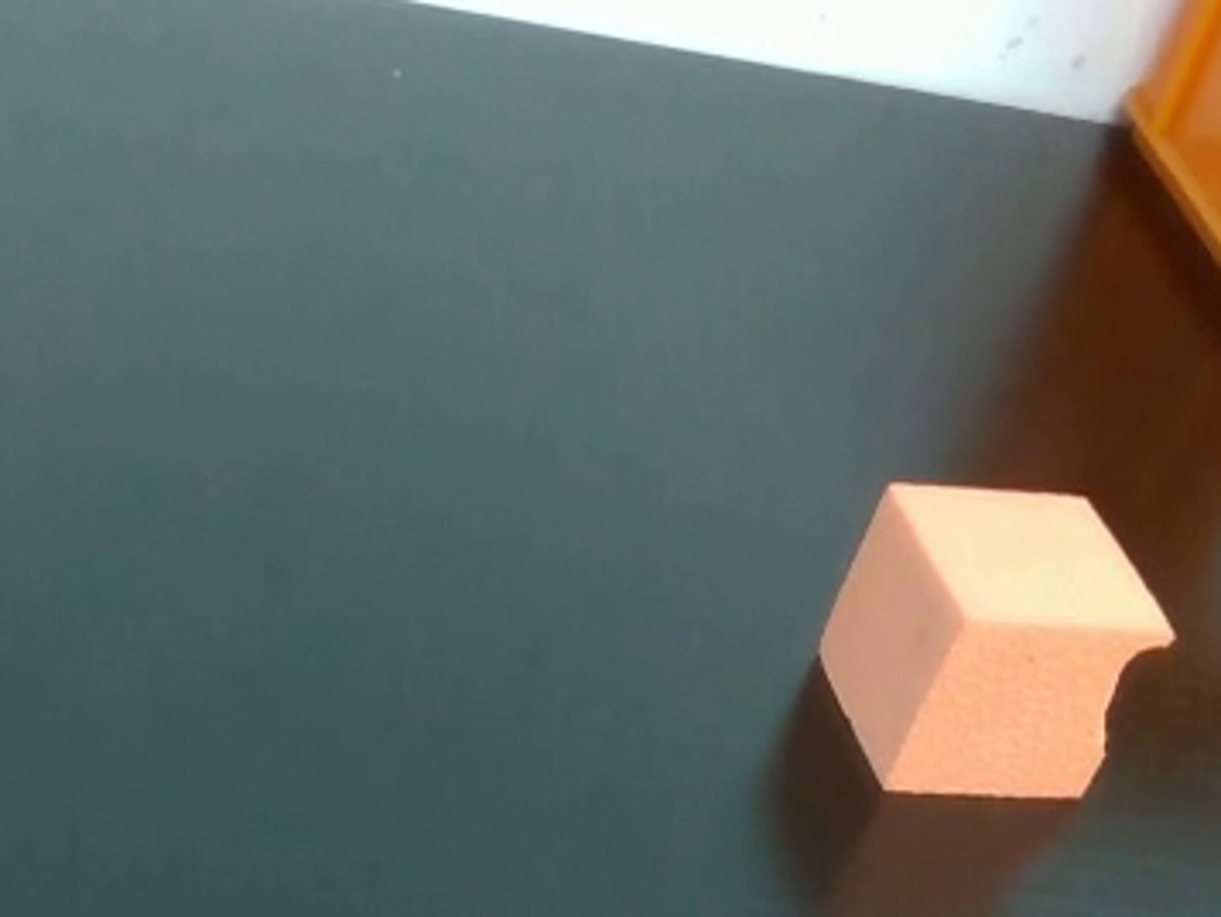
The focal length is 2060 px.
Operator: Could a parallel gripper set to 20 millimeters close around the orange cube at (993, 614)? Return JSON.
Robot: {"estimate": false}
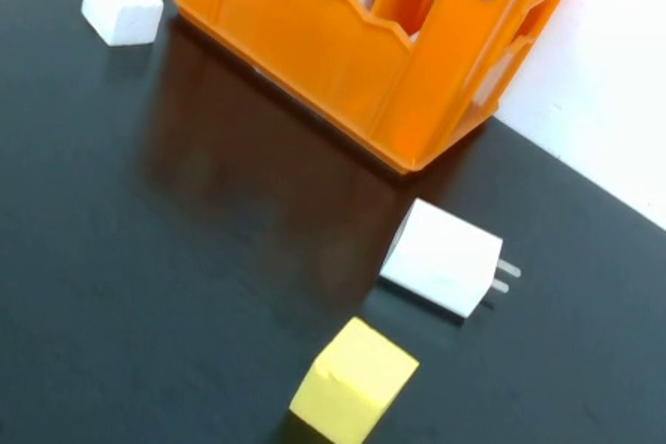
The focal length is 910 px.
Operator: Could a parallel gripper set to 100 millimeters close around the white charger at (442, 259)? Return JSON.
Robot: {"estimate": true}
